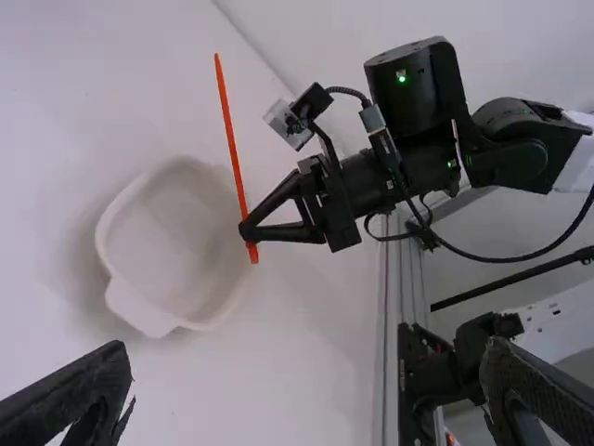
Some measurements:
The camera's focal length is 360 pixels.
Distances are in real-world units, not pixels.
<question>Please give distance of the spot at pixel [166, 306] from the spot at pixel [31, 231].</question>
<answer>12.6 cm</answer>
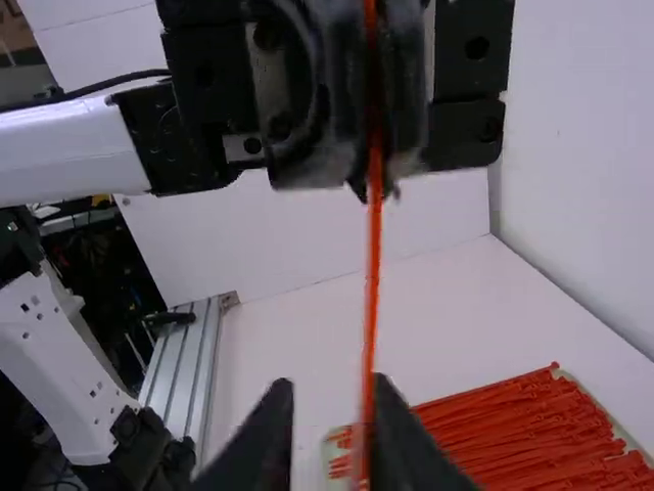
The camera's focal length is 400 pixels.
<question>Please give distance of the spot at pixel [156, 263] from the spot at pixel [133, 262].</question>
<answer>93.8 cm</answer>
